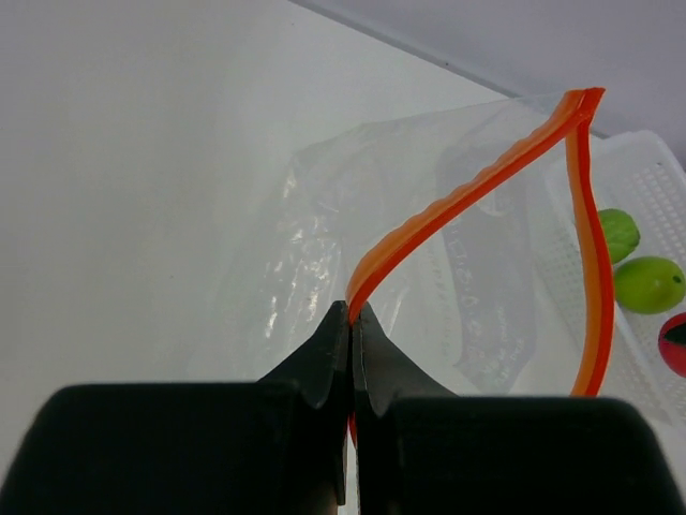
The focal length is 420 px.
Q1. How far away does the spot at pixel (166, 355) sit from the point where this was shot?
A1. 37.7 cm

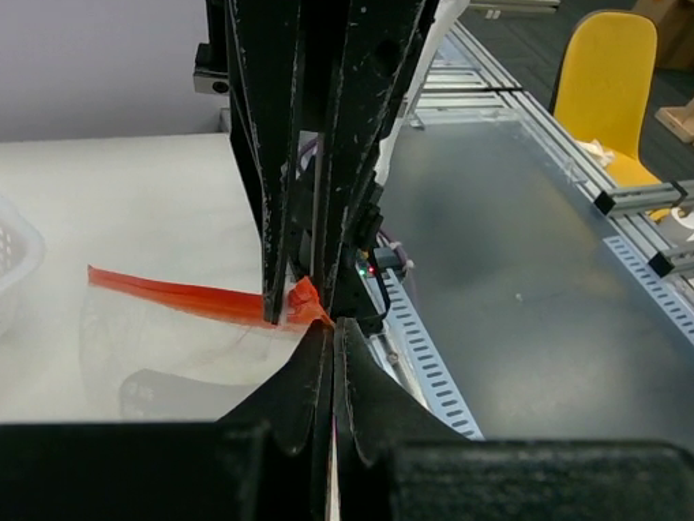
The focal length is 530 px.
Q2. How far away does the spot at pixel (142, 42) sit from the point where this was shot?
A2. 64.0 cm

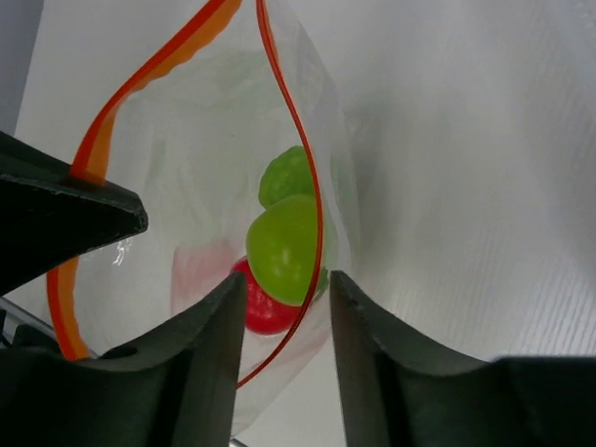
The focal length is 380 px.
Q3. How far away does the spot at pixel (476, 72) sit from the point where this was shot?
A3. 32.8 cm

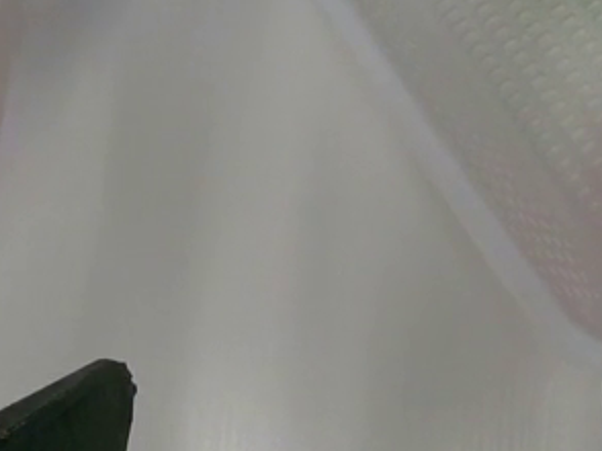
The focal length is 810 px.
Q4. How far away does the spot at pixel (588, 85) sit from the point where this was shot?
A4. 41.3 cm

